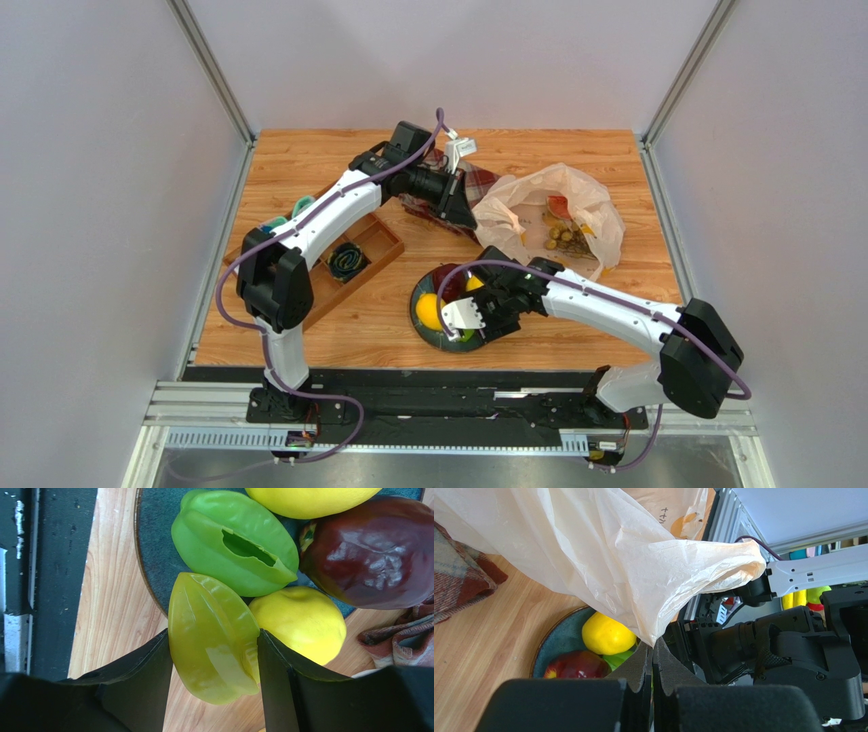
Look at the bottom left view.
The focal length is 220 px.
The forward offset of the dark red round fruit at (377, 554) from the gripper's fingertips along the tool axis is 2 cm.
The hand is nearer to either the dark teal plate at (152, 544) or the yellow lemon at (310, 498), and that one is the dark teal plate.
The dark red round fruit at (377, 554) lies to the gripper's right.
